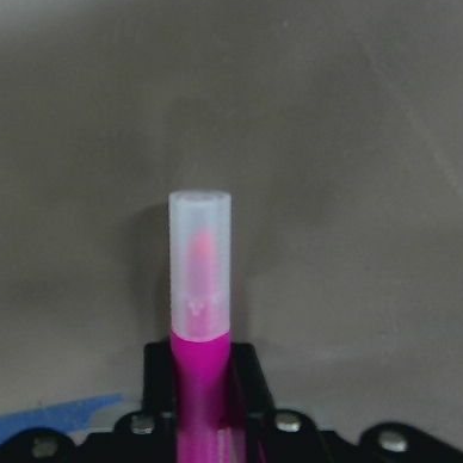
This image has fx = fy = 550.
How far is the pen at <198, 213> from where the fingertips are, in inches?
Around 2.1 in, I'd say.
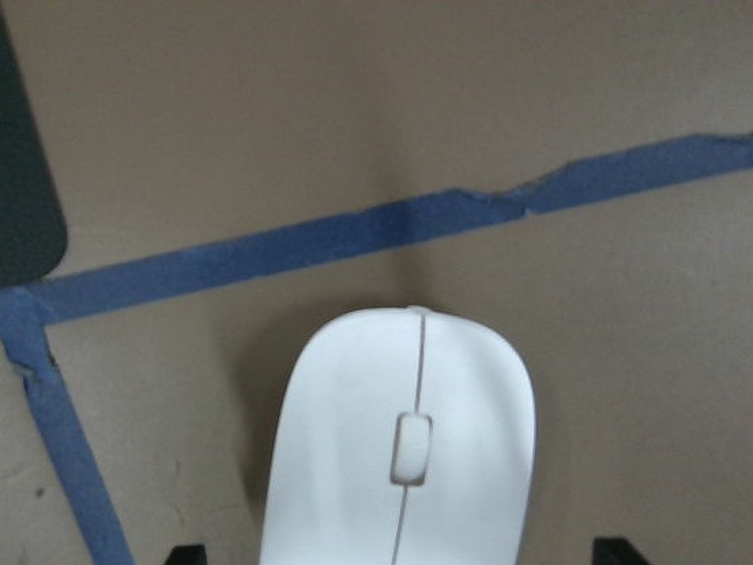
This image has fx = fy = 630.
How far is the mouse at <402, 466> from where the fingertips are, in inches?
Around 1.5 in, I'd say.
